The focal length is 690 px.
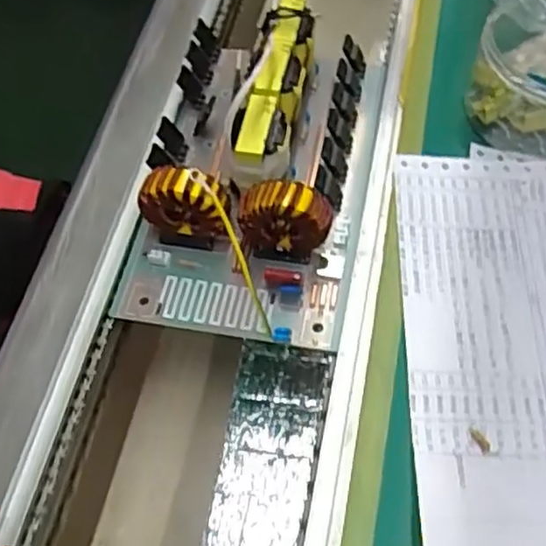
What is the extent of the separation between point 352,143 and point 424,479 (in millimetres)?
222

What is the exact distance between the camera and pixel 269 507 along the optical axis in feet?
1.416

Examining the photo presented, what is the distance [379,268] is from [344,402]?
0.082 m

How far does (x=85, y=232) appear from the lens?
0.411 metres

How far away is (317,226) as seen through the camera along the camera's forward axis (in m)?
0.380

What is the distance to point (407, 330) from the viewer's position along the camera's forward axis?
0.367m

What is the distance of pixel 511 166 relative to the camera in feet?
1.381

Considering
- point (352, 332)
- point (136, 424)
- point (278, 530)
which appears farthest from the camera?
point (136, 424)

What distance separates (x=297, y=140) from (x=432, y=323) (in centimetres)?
16.1

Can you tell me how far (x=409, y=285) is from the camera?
380 mm

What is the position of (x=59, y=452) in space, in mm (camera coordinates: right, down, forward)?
(-112, 94, 360)

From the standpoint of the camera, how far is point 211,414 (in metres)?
0.466

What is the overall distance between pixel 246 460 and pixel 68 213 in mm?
193

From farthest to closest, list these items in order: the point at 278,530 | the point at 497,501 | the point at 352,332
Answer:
the point at 278,530, the point at 352,332, the point at 497,501

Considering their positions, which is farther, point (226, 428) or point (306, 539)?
point (226, 428)

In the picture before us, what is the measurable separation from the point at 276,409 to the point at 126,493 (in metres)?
0.112

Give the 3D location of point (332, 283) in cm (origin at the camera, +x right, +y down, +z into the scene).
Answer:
(3.5, 0.6, 40.0)

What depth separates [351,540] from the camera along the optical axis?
0.314 metres

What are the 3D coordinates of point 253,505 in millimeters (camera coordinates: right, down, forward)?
(-12, 147, 432)

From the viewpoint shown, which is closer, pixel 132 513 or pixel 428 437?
pixel 428 437

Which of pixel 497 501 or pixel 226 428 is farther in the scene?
pixel 226 428

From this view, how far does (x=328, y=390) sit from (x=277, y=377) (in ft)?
0.363

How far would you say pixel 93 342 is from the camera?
39.0 centimetres
